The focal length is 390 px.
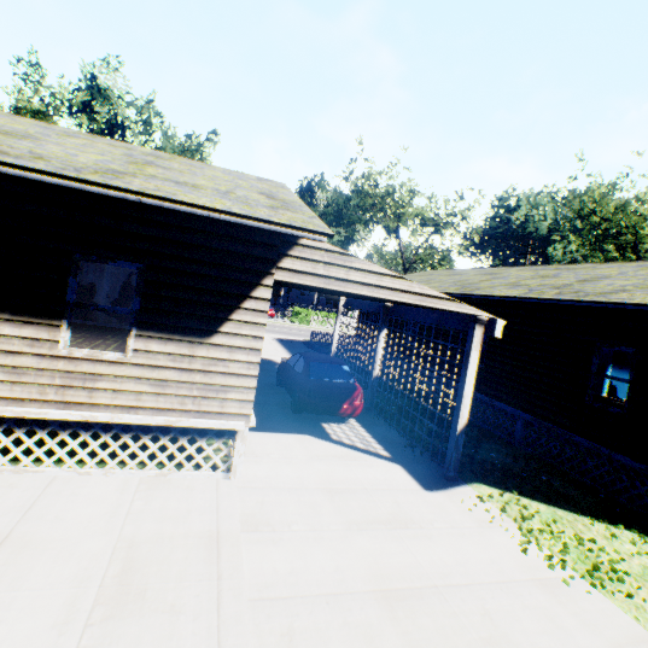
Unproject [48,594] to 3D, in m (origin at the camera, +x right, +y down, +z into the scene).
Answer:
(-2.86, 2.81, 4.20)

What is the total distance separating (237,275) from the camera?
6.73 meters

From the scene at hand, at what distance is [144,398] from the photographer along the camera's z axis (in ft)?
21.5

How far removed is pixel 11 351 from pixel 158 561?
12.6ft

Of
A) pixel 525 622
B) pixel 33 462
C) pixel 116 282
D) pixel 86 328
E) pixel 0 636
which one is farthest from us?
pixel 116 282

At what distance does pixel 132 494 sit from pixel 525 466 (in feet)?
30.6

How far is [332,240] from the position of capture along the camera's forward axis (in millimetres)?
75908

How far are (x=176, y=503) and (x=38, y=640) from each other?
2463mm

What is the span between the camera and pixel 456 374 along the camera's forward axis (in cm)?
1512

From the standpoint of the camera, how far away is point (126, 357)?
21.0 feet

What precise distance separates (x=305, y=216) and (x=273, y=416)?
6276mm

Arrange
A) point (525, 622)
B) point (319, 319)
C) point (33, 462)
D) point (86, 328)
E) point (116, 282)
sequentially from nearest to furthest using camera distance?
1. point (525, 622)
2. point (33, 462)
3. point (86, 328)
4. point (116, 282)
5. point (319, 319)

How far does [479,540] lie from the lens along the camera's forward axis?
6467 mm

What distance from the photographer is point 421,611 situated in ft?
15.6

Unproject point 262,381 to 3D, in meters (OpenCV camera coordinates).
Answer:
(-2.30, 2.16, 14.75)

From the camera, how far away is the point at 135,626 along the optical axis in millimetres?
3989

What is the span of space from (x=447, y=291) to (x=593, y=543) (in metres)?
9.09

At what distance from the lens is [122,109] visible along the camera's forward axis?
67457 mm

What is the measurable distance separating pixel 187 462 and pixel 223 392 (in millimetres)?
1391

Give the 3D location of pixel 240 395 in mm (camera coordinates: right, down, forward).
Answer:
(-1477, 1258, 6990)

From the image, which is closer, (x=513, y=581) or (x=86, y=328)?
(x=513, y=581)

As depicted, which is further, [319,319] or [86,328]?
[319,319]

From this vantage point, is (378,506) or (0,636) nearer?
(0,636)
